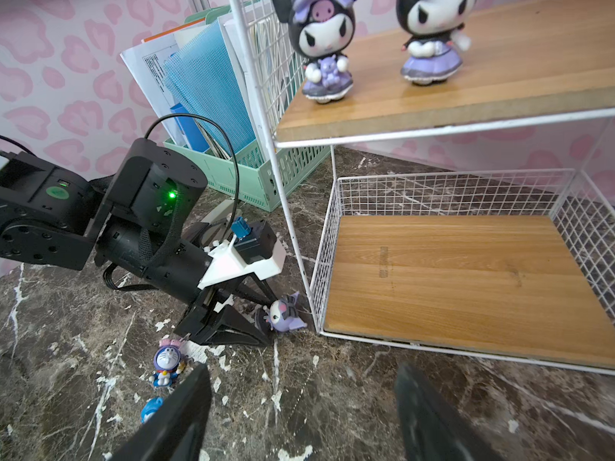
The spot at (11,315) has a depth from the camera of 43.7 centimetres.
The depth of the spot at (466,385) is 26.4 centimetres.
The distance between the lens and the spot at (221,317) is 26.2 centimetres.
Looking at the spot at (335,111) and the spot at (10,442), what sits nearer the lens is the spot at (335,111).
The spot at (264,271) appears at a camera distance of 24.9 centimetres.
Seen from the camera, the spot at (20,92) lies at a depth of 49.4 centimetres.
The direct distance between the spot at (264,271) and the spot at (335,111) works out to 15.2 centimetres.
